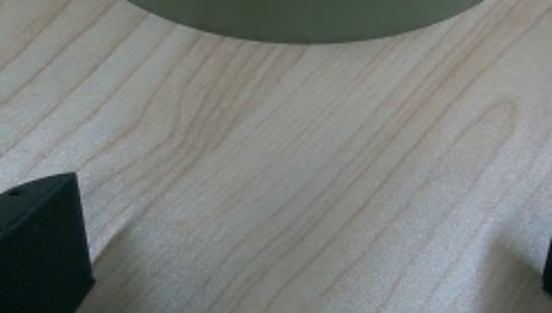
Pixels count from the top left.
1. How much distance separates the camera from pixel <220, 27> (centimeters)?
12.2
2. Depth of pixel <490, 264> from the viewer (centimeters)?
9.6
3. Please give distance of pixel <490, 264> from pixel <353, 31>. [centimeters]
6.3
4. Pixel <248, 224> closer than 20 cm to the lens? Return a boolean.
True
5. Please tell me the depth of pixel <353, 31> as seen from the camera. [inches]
4.7
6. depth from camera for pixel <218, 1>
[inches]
4.5
